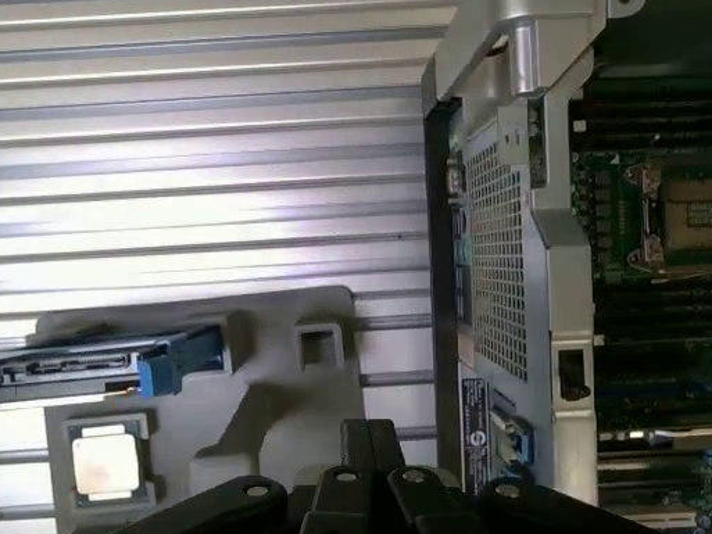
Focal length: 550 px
Estimate the camera's range to the disk at pixel <71, 372>. Use m.

Roughly 0.217 m

What depth does the camera see the surface at <210, 475> at in m?

Roughly 0.227 m

distance from camera to the surface at <486, 343> in m?

Roughly 0.298 m

how far is the surface at <210, 475> from the disk at pixel <71, 372> in real life
Use m.

Roughly 0.072 m

I'm trying to figure out if the surface at <108, 389> or the surface at <596, 529> is closer to the camera. Which?

The surface at <596, 529>

Between the surface at <387, 156> and the surface at <386, 301>, how far is it in m?

Roughly 0.100 m

I'd like to know the distance between the surface at <186, 430> and the surface at <486, 343>. Use m.

Roughly 0.207 m

Work out how far the surface at <108, 389> is from the surface at <596, 529>. Use m.

Roughly 0.186 m

